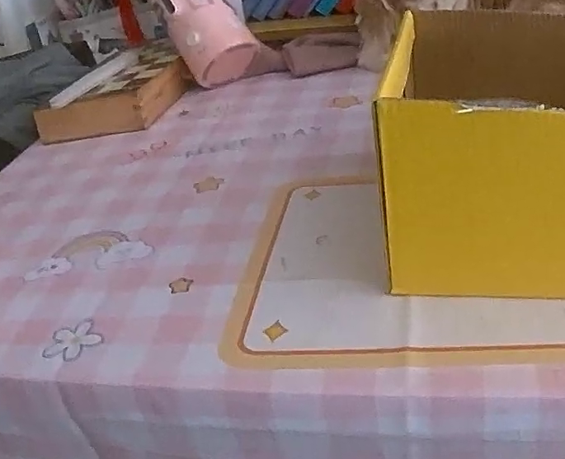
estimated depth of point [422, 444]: 28.5 centimeters
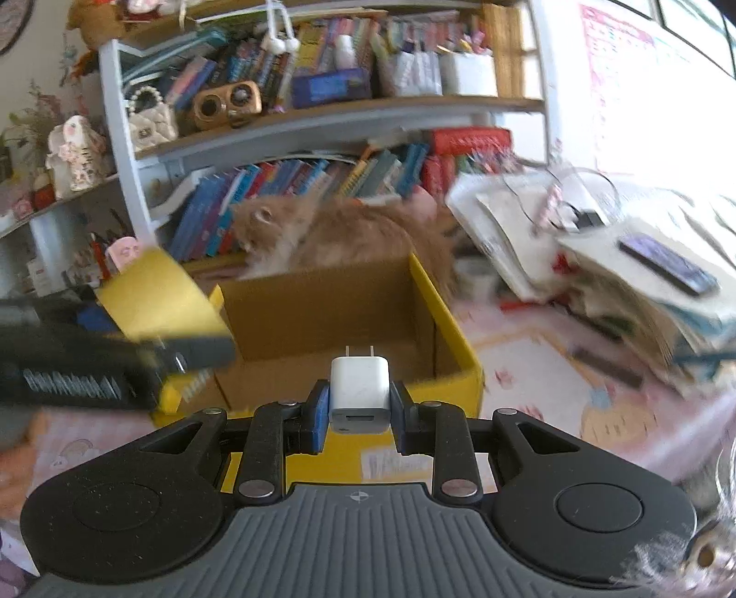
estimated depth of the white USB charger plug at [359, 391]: 12.3 centimeters
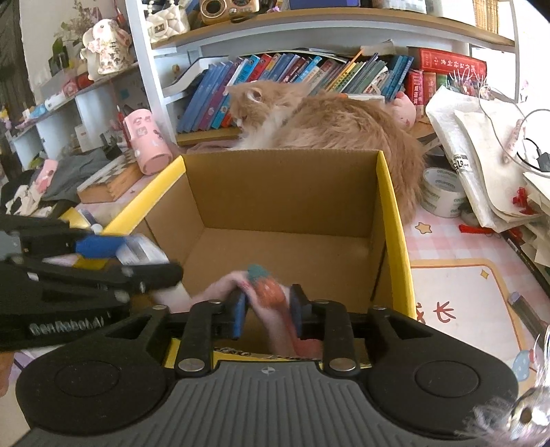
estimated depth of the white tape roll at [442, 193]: 29.9 centimeters
